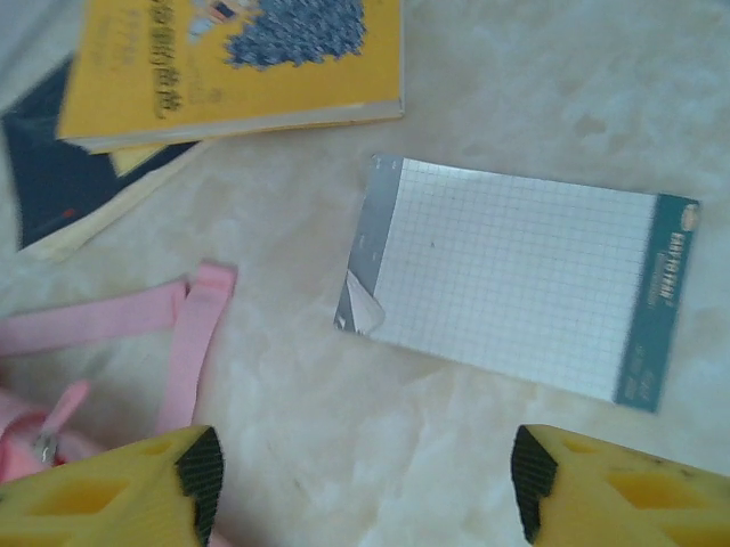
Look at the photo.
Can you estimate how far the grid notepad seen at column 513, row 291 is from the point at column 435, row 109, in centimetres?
10.6 cm
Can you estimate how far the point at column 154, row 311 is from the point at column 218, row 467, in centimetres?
20.8 cm
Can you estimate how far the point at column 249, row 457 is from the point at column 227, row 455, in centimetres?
1.4 cm
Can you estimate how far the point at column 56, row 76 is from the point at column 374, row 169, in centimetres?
25.4 cm
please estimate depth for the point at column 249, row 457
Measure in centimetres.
24.3 cm
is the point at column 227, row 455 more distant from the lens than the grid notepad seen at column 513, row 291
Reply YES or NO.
YES
